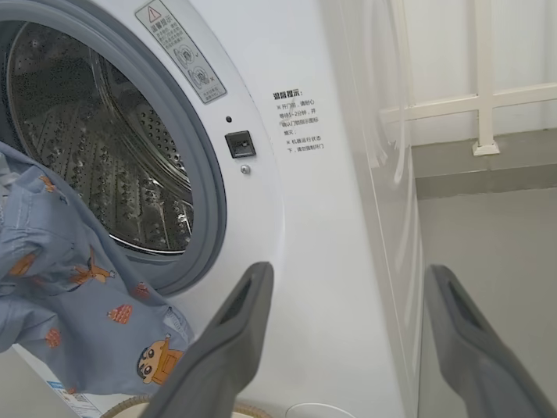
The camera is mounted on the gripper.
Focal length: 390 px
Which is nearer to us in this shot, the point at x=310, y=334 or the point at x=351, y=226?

point at x=351, y=226

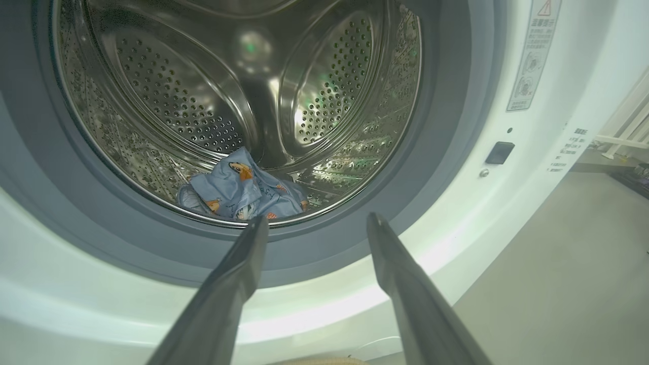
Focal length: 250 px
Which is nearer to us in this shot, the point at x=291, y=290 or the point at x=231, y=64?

point at x=291, y=290

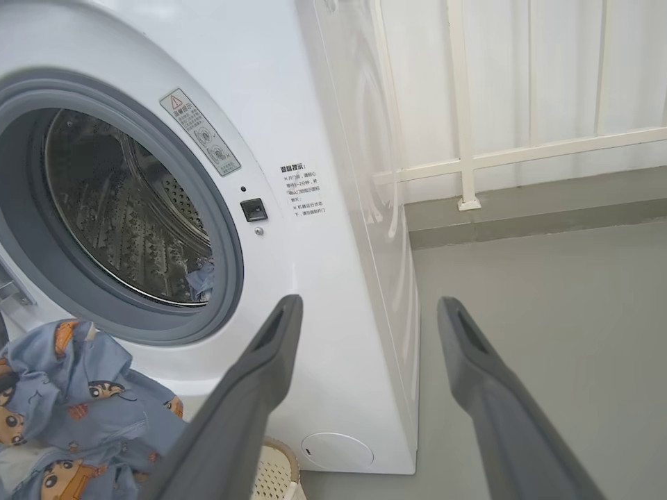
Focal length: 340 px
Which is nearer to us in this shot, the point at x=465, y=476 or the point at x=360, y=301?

point at x=360, y=301

